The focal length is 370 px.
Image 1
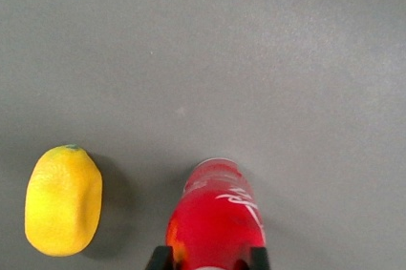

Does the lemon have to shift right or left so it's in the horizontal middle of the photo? Right.
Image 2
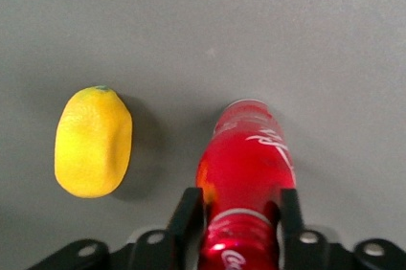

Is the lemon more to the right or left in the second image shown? Left.
